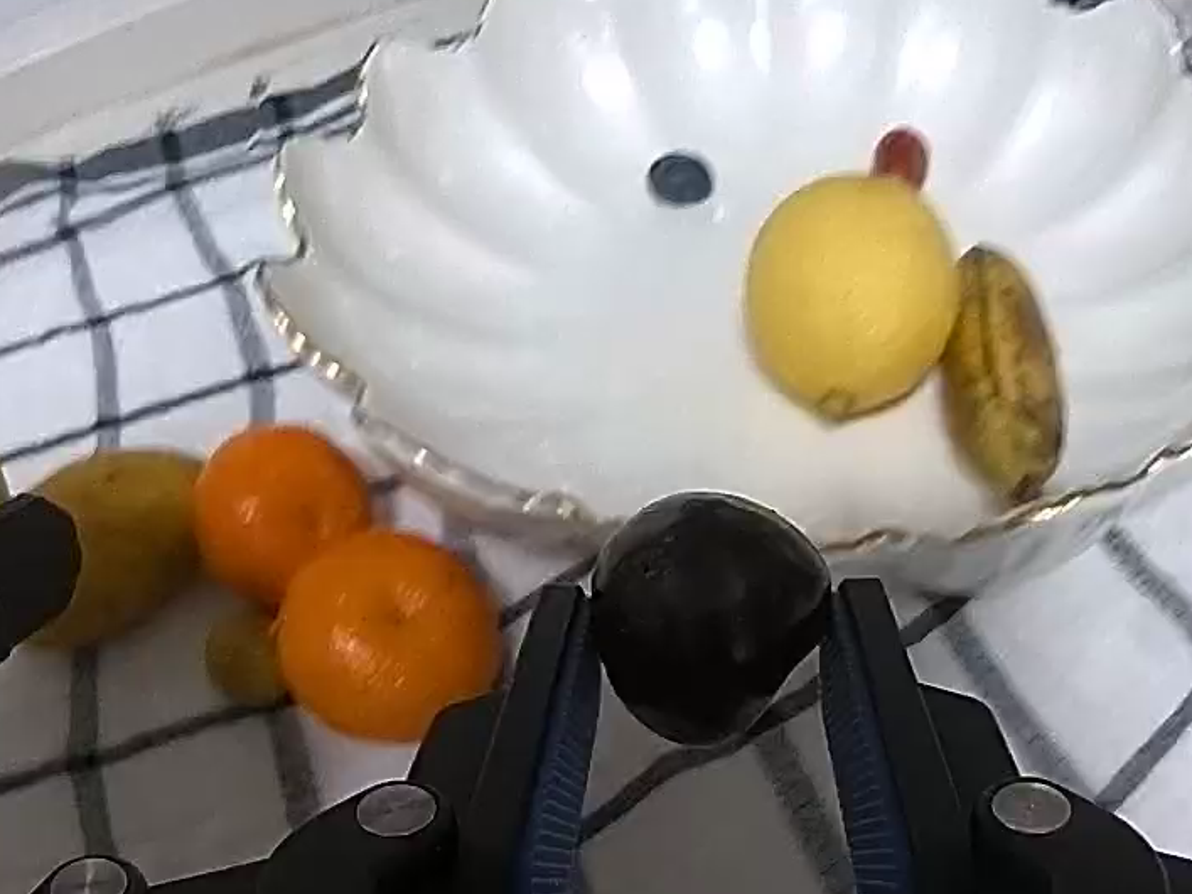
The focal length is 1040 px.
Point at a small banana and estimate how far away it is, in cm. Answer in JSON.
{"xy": [1005, 400], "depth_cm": 23.1}
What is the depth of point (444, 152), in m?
0.325
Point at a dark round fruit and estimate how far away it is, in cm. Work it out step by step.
Pixel: (714, 597)
Endpoints: (624, 702), (776, 515)
Apparent span = sqrt((776 - 624)^2 + (702 - 515)^2) = 241 px
Actual span: about 2.8 cm
Depth = focal length * actual span / apparent span = 1040 * 2.8 / 241 = 12.1 cm
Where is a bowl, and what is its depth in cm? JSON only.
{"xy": [526, 324], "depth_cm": 30.7}
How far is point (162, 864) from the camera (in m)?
0.188
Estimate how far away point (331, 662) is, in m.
0.195
